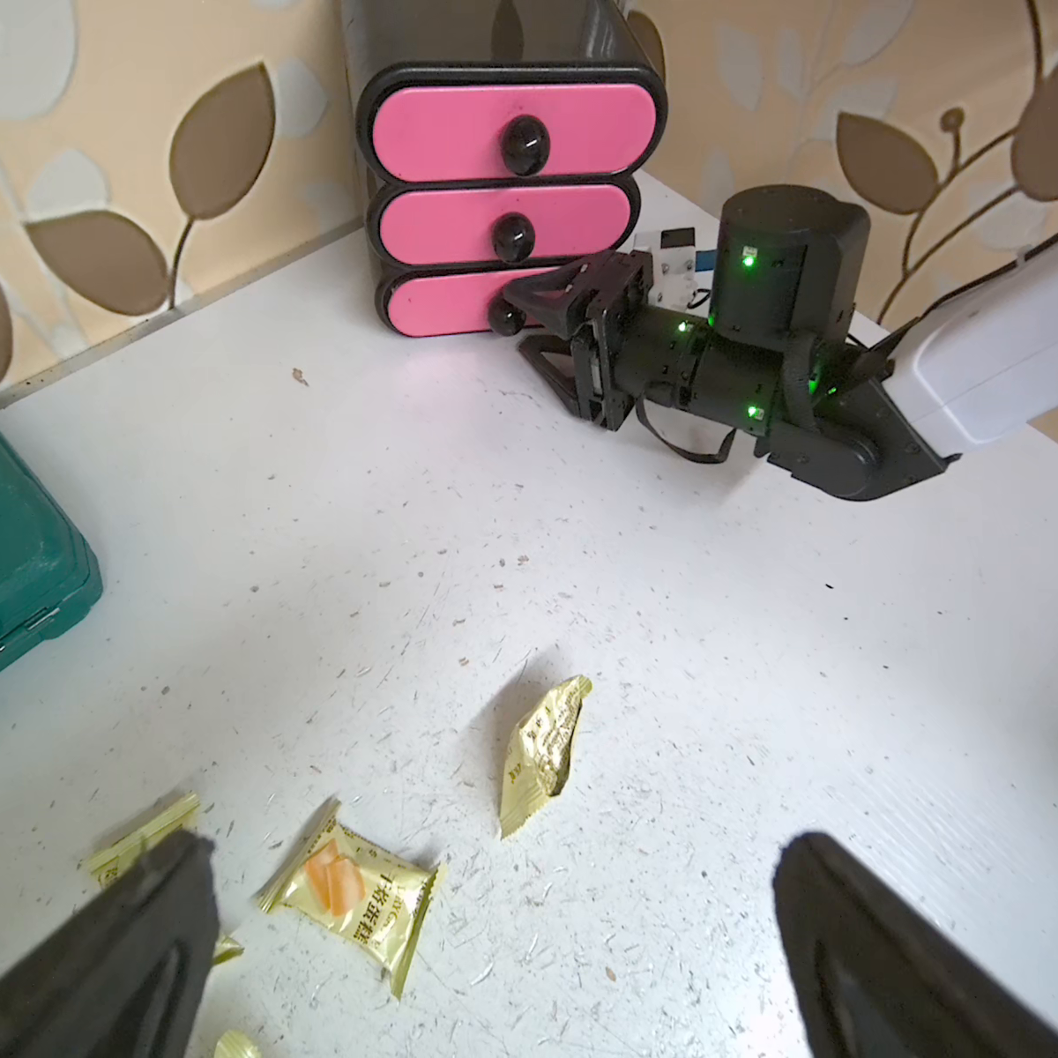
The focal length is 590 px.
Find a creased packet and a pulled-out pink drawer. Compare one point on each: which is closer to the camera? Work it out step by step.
Creased packet: at (341, 879), depth ≈ 28.3 cm
Pulled-out pink drawer: at (442, 226), depth ≈ 40.4 cm
Comparison: 28.3 < 40.4
Closer: creased packet
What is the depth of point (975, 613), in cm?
41.3
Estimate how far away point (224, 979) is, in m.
0.28
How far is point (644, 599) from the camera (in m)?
0.39
